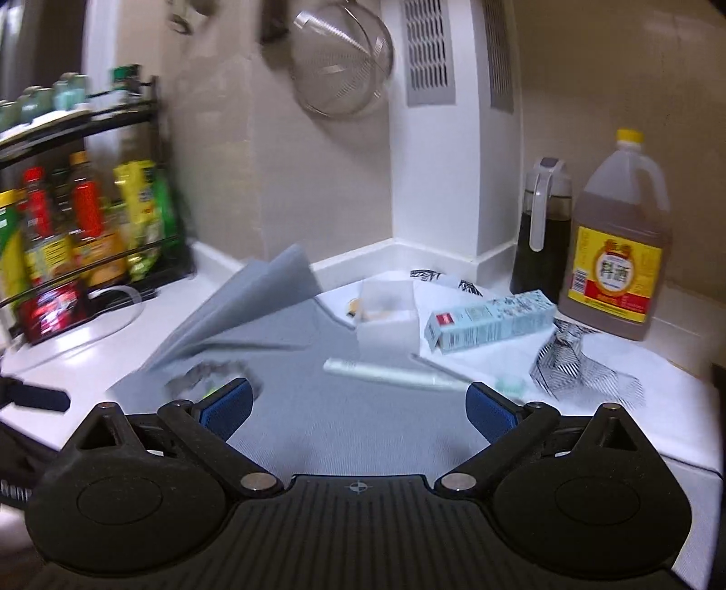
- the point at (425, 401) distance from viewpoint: 28 centimetres
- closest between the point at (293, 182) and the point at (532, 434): The point at (532, 434)
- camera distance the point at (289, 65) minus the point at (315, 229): -11 centimetres
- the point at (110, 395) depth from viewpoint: 27 centimetres
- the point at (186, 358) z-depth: 33 centimetres
